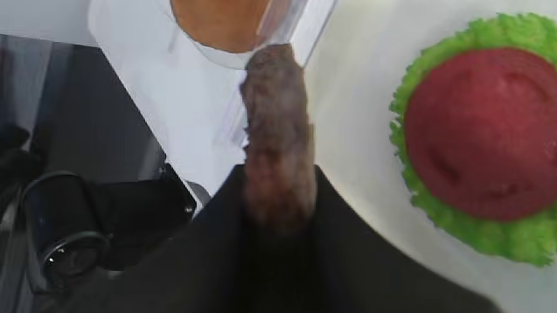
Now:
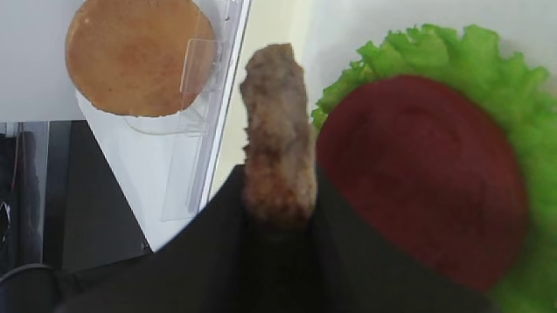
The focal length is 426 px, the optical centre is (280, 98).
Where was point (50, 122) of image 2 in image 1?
[53, 43]
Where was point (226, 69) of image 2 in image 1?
[295, 21]
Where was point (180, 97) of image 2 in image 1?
[253, 39]
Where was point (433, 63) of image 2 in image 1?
[532, 42]
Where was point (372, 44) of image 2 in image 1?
[481, 20]
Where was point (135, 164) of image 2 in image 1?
[164, 95]
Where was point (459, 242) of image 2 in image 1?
[534, 171]
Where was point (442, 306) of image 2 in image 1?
on the gripper
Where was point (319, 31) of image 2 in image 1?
[408, 1]
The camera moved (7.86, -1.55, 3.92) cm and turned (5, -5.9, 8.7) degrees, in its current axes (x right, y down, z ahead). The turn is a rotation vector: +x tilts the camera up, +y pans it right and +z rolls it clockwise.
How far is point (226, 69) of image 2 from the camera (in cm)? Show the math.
Match in image 1: (295, 21)
Lens distortion: small
Corrected for the turn = (295, 21) rotated by (-5, 5.9, -8.7) degrees = (330, 54)
Disparity in x = 330 - 226 = 104 px
Pixels from centre = 330 - 280 = 50 px
Depth = (focal length * move right - pixels from centre * move ahead) / disparity = (426 * 7.86 - 50 * 3.92) / 104 = (3348.36 - 196) / 104 = 3152.36 / 104 = 30.3 cm
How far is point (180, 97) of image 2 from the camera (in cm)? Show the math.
Match in image 1: (253, 39)
Lens distortion: small
Corrected for the turn = (253, 39) rotated by (-5, 5.9, -8.7) degrees = (291, 78)
Disparity in x = 291 - 180 = 111 px
Pixels from centre = 291 - 280 = 11 px
Depth = (focal length * move right - pixels from centre * move ahead) / disparity = (426 * 7.86 - 11 * 3.92) / 111 = (3348.36 - 43.12) / 111 = 3305.24 / 111 = 29.8 cm
